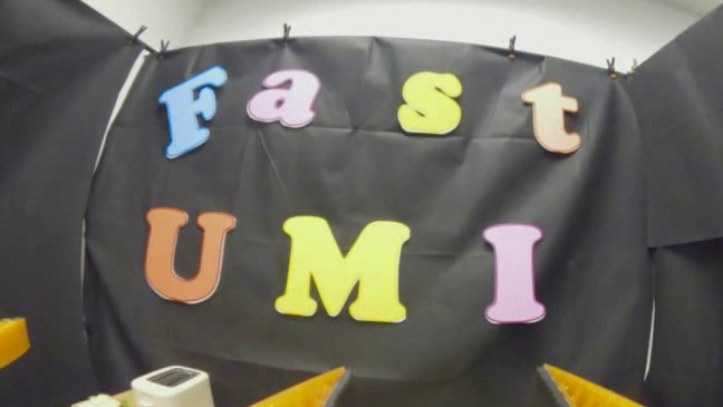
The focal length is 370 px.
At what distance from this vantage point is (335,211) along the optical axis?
1.030 meters

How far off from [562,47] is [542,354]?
1290 millimetres

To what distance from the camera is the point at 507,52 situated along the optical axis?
1148 millimetres

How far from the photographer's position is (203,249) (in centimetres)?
100.8

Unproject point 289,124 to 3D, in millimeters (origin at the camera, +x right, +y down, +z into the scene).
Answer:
(-240, -289, 1125)

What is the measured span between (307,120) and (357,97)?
0.185 metres

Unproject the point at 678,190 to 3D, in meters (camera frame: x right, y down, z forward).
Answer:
(0.855, -0.068, 0.701)

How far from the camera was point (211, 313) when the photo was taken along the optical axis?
37.78 inches

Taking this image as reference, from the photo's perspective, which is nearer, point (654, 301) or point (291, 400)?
point (291, 400)

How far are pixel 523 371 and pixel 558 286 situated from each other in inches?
11.53

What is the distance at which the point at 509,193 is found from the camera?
0.966 metres

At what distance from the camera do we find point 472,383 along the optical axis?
0.816 m

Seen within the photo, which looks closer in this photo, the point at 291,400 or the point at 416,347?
the point at 291,400

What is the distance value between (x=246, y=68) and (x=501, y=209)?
3.449 feet

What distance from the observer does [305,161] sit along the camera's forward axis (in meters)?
1.092

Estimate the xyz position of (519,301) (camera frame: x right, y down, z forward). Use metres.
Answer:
(0.413, 0.296, 0.854)

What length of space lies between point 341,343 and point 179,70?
1.281 m

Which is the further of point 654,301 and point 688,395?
point 654,301

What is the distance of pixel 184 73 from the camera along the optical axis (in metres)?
1.209

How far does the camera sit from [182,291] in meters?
0.966

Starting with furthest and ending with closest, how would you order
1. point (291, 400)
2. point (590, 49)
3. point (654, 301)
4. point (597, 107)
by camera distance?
point (590, 49) > point (597, 107) > point (654, 301) > point (291, 400)

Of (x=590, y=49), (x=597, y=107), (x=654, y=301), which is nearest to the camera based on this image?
(x=654, y=301)

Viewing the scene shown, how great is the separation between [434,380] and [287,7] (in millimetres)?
2085
